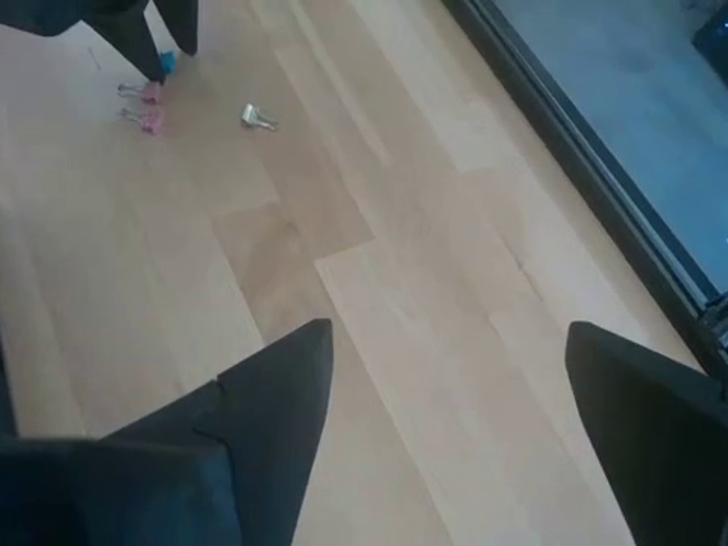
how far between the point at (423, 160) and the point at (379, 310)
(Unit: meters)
0.131 m.
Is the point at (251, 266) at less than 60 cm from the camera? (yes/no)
Yes.
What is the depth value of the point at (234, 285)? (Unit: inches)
11.6 in.
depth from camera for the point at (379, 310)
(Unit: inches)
12.2 in.
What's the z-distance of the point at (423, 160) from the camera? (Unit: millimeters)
375 mm.
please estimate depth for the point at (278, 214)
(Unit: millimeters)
324 mm.
